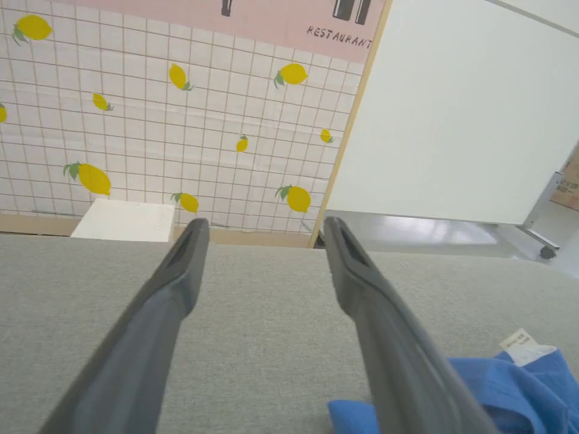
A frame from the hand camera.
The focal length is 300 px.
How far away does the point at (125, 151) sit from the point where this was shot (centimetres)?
72.0 centimetres from the camera.
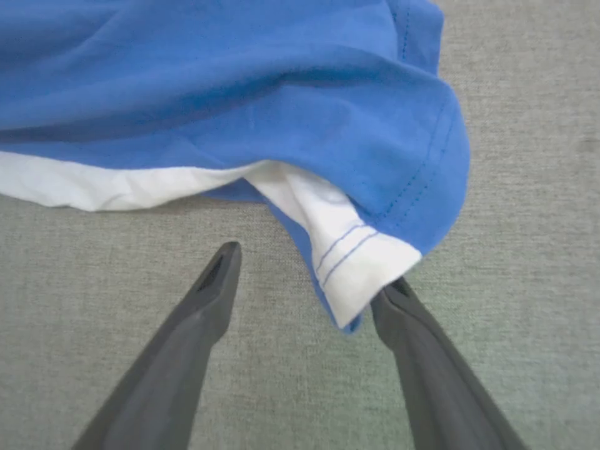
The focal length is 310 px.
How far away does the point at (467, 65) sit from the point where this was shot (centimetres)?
13.3 centimetres from the camera.
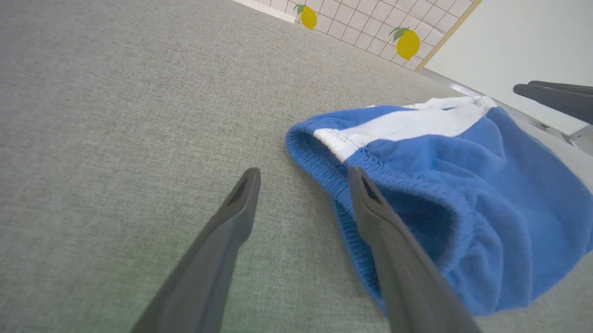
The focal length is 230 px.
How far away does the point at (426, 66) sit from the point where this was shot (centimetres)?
95.5 centimetres from the camera.
